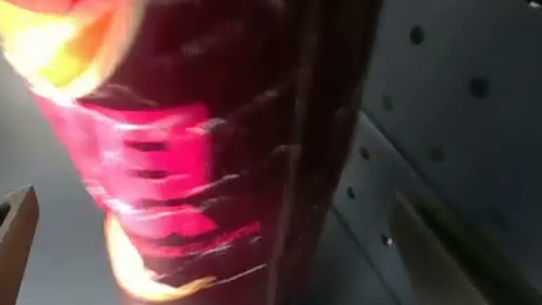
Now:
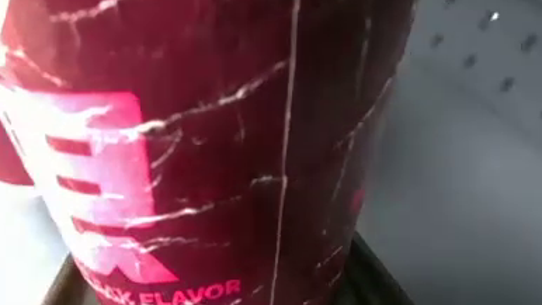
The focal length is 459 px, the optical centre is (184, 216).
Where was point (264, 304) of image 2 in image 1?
on the gripper
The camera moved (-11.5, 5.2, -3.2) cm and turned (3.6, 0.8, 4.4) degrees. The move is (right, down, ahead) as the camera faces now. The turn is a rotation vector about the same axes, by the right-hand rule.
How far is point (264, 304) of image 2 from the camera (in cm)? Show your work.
Match in image 1: it moves with the camera, so can't triangulate
Depth ≈ 7.1 cm
